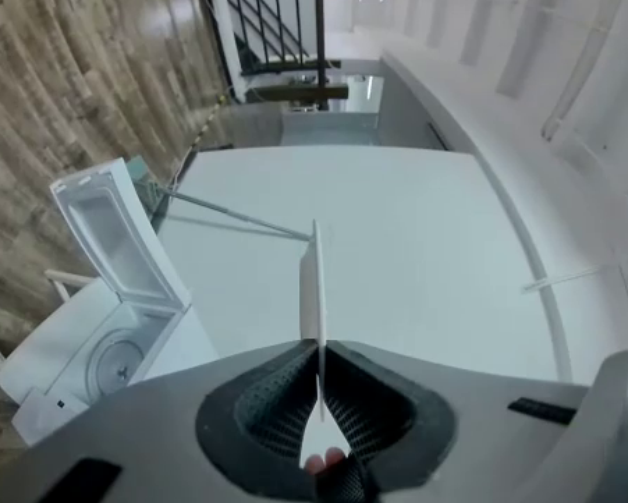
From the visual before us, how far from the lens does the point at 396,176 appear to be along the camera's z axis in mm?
1119

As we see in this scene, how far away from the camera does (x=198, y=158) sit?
1.27 m

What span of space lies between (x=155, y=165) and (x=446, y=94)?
275.9cm

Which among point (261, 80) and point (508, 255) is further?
point (261, 80)

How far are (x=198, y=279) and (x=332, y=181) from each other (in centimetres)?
82.5

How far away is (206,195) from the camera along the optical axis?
108.9 centimetres

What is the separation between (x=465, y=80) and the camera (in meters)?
2.06

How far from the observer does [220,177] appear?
1.16 metres

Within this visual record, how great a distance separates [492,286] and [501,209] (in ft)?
1.81

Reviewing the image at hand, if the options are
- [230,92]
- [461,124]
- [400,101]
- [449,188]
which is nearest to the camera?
[449,188]

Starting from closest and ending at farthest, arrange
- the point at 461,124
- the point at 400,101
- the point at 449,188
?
the point at 449,188 → the point at 461,124 → the point at 400,101

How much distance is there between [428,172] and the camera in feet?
3.73

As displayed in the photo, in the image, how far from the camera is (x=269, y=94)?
1.94m

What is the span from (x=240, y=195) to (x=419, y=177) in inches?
40.58

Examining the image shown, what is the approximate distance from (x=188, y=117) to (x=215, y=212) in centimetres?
90.3

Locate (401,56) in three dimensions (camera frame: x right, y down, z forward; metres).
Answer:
(1.480, -3.256, 2.550)

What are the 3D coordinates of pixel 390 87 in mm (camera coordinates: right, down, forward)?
(1486, -3162, 3255)

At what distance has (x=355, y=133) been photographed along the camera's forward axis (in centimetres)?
419.7

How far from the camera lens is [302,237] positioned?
0.93 m

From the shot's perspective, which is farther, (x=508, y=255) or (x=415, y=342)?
(x=508, y=255)

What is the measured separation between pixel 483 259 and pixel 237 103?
8.674 feet

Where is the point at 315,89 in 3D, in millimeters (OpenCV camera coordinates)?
(13, -1714, 1878)

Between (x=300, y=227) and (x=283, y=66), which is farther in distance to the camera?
(x=283, y=66)
